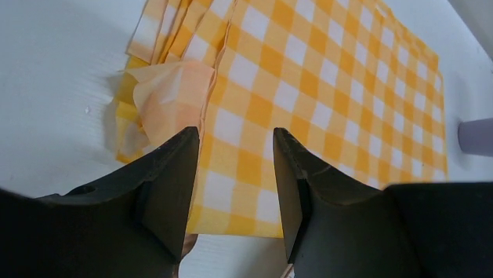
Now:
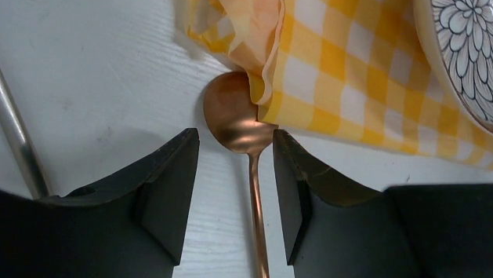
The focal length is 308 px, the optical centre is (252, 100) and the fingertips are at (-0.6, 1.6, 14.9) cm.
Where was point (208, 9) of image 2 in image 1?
[136, 134]
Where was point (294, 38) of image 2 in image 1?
[213, 154]
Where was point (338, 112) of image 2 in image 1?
[254, 215]
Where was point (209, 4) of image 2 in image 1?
[137, 130]
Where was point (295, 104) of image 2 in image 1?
[213, 213]
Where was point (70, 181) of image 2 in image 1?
out of view
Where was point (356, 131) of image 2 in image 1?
[271, 229]
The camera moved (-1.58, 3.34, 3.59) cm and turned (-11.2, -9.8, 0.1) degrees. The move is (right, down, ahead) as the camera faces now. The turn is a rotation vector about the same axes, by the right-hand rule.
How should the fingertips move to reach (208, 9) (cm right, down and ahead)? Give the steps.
Same point in image 1: (136, 134)
Lens distortion: small
Without the rotation = (136, 134) rotated by (11.2, 9.8, -0.1) degrees = (193, 73)
Disparity in y = 73 - 9 = 64 px
Pixels from centre = 73 - 100 = -27 px
Depth = (focal length * move down - pixels from centre * move ahead) / disparity = (308 * 3.34 - (-27) * 3.59) / 64 = (1028.72 - (-96.93)) / 64 = 1125.65 / 64 = 17.6 cm
Right of the camera = (x - centre x) * depth / focal length = (208 - 252) * 17.6 / 308 = -2.5 cm
Down from the camera = (y - centre y) * depth / focal length = (9 - 100) * 17.6 / 308 = -5.2 cm
From the fingertips = (right, down, depth) - fingertips = (-2.5, -5.2, 17.6) - (-0.6, 1.6, 14.9) = (-1.9, -6.8, 2.7) cm
Would the fingertips close on that exact spot? no
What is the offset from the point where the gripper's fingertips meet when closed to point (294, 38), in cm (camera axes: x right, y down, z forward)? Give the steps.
Same point in image 1: (213, 154)
Lens distortion: small
Without the rotation = (213, 154) rotated by (11.2, 9.8, -0.1) degrees = (266, 93)
Disparity in y = 93 - 38 = 55 px
Pixels from centre = 93 - 100 = -7 px
Depth = (focal length * move down - pixels from centre * move ahead) / disparity = (308 * 3.34 - (-7) * 3.59) / 55 = (1028.72 - (-25.13)) / 55 = 1053.85 / 55 = 19.2 cm
Right of the camera = (x - centre x) * depth / focal length = (294 - 252) * 19.2 / 308 = 2.6 cm
Down from the camera = (y - centre y) * depth / focal length = (38 - 100) * 19.2 / 308 = -3.9 cm
From the fingertips = (right, down, depth) - fingertips = (2.6, -3.9, 19.2) - (-0.6, 1.6, 14.9) = (3.2, -5.5, 4.3) cm
Would the fingertips close on that exact spot? no
